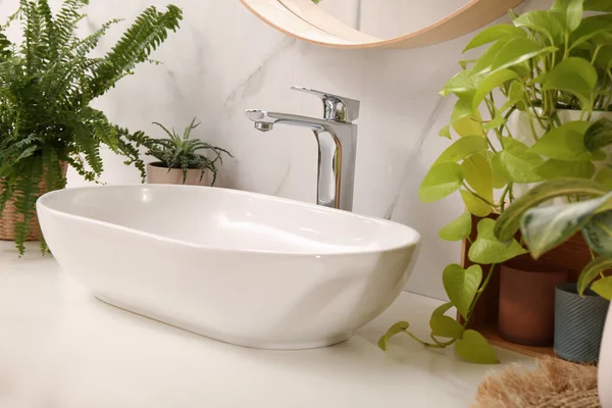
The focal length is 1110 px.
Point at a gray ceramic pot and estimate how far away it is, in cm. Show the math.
Location: (578, 323)
Opposite edges: (575, 284), (580, 362)
Span in pixels = √((580 - 575)² + (362 - 284)²) = 78 px
Real span ≈ 9.6 cm
Depth = focal length × real span / span in pixels = 1110 × 9.6 / 78 = 136.6 cm
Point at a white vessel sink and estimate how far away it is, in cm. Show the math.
Location: (231, 259)
Opposite edges: (44, 232), (402, 287)
Span in pixels = √((402 - 44)² + (287 - 232)²) = 362 px
Real span ≈ 46.6 cm
Depth = focal length × real span / span in pixels = 1110 × 46.6 / 362 = 142.9 cm
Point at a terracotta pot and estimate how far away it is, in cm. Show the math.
Location: (528, 303)
Opposite edges: (525, 345), (531, 262)
Span in pixels = √((531 - 525)² + (345 - 262)²) = 83 px
Real span ≈ 10.7 cm
Depth = focal length × real span / span in pixels = 1110 × 10.7 / 83 = 143.1 cm
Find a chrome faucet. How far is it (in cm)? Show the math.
Location: (328, 144)
Opposite edges: (294, 87), (352, 209)
Span in pixels = √((352 - 294)² + (209 - 87)²) = 135 px
Real span ≈ 20.5 cm
Depth = focal length × real span / span in pixels = 1110 × 20.5 / 135 = 168.6 cm
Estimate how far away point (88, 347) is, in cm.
140.2
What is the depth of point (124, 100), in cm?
226.4
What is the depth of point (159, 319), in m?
1.490
